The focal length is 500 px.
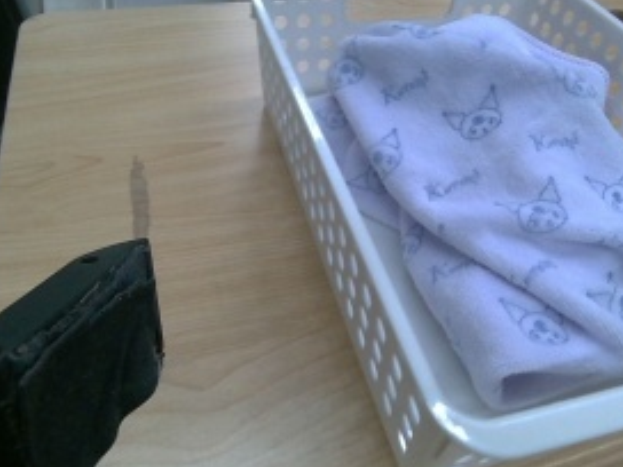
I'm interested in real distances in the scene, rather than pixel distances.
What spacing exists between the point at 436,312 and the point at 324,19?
0.210 meters

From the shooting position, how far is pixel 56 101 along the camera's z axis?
340 mm

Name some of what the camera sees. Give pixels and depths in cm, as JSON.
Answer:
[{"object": "basket", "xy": [406, 360], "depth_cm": 13.5}]

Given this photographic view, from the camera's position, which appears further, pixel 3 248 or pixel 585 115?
pixel 3 248

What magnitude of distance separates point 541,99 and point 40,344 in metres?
0.230

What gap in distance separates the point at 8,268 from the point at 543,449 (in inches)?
9.66

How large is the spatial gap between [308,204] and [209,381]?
0.099 meters

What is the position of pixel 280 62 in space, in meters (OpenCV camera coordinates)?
(-0.013, -0.077, 0.230)

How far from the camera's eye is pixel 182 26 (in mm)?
414

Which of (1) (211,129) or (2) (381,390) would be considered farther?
(1) (211,129)

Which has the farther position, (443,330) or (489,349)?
(443,330)

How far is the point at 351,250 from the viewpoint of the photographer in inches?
7.06

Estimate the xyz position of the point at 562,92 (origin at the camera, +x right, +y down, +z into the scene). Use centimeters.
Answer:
(11.7, -6.6, 22.4)

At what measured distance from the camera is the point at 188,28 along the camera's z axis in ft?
1.356

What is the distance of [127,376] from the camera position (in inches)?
3.10

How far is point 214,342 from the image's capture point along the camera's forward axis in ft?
0.743

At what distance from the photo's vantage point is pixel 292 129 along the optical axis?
25.5 cm

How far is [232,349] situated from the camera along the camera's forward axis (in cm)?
22.4
